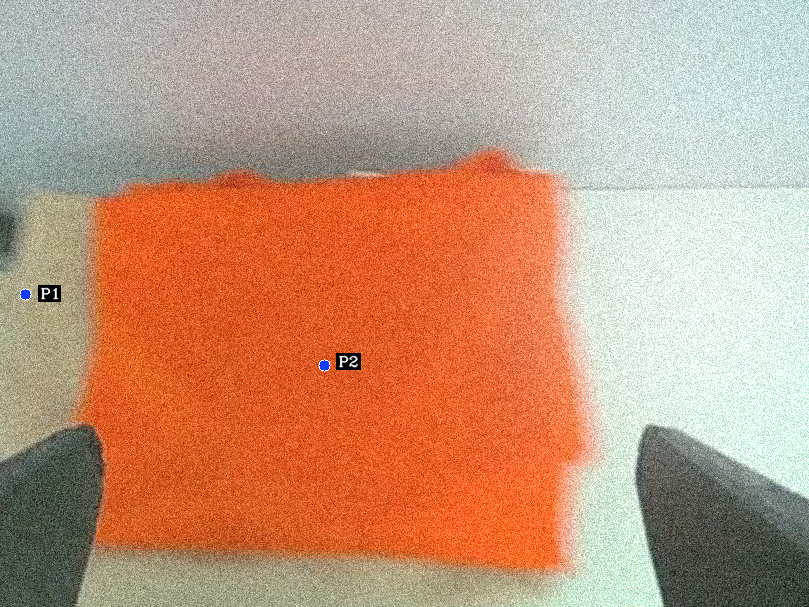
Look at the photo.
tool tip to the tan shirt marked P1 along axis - 0.236 meters
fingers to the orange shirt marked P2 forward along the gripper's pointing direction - 0.175 meters
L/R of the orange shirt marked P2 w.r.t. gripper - left
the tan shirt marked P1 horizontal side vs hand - left
